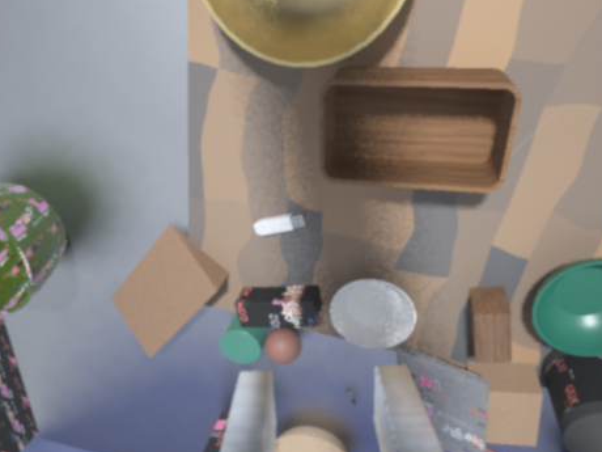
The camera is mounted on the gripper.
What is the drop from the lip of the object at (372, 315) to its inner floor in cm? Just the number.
2
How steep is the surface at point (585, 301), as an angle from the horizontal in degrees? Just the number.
0
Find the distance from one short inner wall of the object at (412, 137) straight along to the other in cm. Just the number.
13
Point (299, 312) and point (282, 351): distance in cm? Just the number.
5
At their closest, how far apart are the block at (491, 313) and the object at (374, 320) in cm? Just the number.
5
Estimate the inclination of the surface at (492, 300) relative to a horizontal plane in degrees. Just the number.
90
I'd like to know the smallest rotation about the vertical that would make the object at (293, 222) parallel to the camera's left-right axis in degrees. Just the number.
17
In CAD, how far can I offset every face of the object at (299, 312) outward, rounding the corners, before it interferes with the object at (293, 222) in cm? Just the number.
6
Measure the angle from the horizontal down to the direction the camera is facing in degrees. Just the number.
61
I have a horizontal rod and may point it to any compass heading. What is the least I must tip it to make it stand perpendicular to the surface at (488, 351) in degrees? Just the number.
90
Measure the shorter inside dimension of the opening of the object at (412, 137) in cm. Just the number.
7
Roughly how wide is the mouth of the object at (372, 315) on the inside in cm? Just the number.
8
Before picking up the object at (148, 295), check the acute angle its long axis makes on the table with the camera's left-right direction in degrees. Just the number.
49
